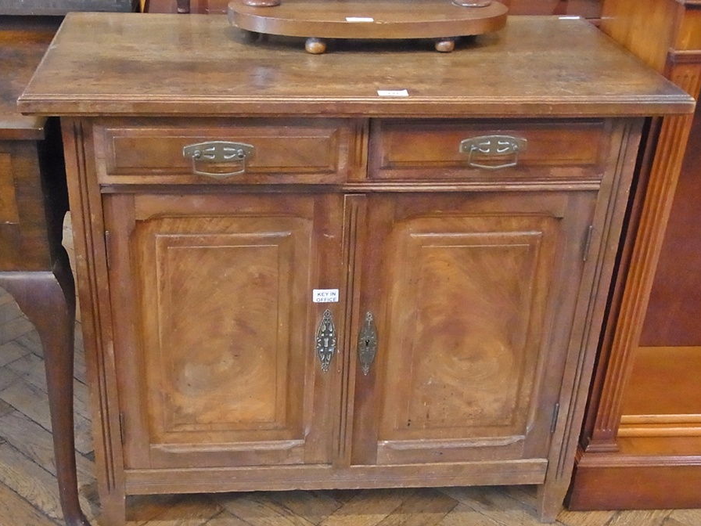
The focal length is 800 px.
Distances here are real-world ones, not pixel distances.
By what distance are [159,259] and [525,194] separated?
0.52 m

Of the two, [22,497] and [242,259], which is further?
[22,497]

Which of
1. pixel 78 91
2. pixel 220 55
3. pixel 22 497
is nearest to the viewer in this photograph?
pixel 78 91

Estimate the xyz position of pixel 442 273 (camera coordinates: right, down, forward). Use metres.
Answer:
(0.14, 0.02, 1.18)

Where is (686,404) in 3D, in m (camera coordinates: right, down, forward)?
(0.62, 0.26, 1.47)

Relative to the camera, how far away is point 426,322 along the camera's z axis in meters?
1.22

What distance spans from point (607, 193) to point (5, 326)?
1409 millimetres

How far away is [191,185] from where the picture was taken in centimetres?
107

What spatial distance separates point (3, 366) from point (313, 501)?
2.57 feet

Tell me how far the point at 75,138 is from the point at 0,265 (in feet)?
0.73

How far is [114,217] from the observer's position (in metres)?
1.08

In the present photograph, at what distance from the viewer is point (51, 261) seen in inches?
43.7

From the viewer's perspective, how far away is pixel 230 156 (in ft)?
3.41

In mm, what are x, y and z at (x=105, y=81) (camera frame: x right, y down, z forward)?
(-315, -233, 1025)

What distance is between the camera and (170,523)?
138cm

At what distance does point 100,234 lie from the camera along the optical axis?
1.09 m

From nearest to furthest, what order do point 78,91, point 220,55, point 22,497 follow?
point 78,91, point 220,55, point 22,497

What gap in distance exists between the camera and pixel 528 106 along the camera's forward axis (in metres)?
1.02

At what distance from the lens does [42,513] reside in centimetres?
138

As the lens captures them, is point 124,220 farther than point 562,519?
No

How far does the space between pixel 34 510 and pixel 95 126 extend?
2.44ft

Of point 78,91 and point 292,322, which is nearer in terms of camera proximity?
point 78,91

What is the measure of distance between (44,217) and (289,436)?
1.68ft
